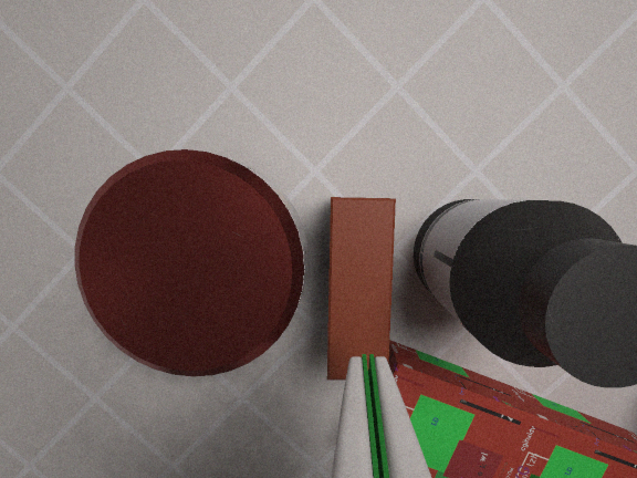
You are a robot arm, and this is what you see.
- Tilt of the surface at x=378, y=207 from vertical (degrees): 90 degrees
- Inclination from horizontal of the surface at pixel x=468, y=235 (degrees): 90 degrees
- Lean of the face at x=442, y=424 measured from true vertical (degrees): 90 degrees
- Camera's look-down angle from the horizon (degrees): 84 degrees
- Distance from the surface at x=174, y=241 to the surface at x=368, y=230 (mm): 70 mm
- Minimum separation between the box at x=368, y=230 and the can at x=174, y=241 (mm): 9 mm
